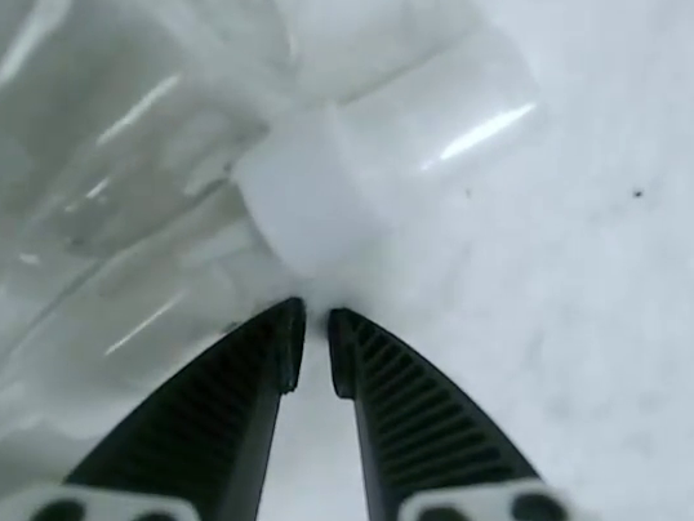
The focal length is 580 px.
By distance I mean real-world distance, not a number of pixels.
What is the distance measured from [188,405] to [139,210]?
0.05m

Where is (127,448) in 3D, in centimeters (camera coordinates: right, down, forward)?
(-3.4, 2.9, 9.0)

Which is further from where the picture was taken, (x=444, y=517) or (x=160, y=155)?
(x=160, y=155)

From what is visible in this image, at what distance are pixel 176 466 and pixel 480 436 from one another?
4.8 cm

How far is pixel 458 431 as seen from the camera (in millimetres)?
95

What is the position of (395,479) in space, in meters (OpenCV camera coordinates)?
(0.007, 0.033, 0.087)

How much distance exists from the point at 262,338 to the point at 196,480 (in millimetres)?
38

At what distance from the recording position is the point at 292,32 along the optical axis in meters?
0.11

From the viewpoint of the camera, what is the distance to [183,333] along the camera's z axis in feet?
0.48

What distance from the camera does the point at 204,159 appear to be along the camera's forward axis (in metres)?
0.12

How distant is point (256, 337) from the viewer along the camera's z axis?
0.12 meters

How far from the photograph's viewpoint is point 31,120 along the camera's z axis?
118 mm

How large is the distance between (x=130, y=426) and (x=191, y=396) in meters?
0.01

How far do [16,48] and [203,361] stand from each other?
0.07m

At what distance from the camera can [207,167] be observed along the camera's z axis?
125 millimetres

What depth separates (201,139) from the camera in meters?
0.12

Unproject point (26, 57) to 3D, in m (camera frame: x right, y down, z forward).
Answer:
(-0.061, -0.038, 0.110)

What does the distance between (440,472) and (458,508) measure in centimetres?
1.1

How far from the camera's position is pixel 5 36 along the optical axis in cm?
10.8

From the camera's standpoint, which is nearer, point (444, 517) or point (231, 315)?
point (444, 517)
